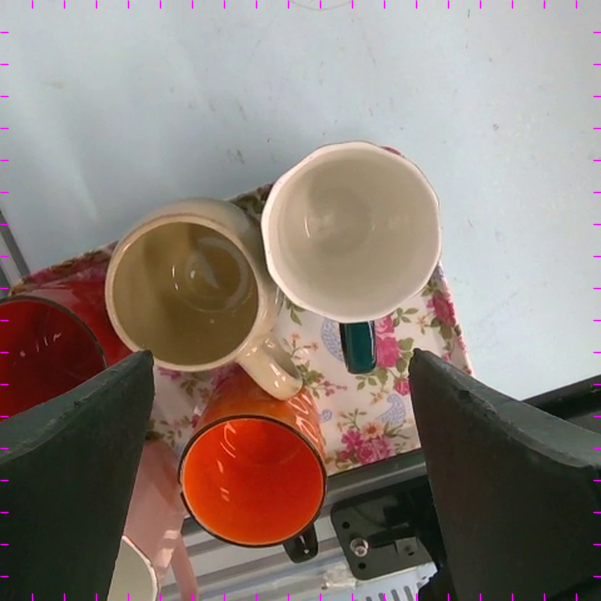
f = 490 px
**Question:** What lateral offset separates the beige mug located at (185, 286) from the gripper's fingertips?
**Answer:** left by 68 millimeters

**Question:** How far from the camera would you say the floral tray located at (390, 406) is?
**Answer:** approx. 363 millimeters

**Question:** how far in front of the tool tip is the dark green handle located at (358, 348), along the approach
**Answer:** approx. 62 millimeters

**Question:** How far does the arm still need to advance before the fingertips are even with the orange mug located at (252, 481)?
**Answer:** approx. 39 millimeters

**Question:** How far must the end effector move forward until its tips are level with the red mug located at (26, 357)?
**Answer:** approx. 96 millimeters

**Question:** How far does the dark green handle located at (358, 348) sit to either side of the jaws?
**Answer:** right by 39 millimeters

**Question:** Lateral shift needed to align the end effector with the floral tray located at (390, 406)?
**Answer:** right by 78 millimeters

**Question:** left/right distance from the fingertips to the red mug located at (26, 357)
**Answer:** left by 169 millimeters

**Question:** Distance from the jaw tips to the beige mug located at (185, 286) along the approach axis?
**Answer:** approx. 144 millimeters

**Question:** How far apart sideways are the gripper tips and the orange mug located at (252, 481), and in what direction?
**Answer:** left by 22 millimeters

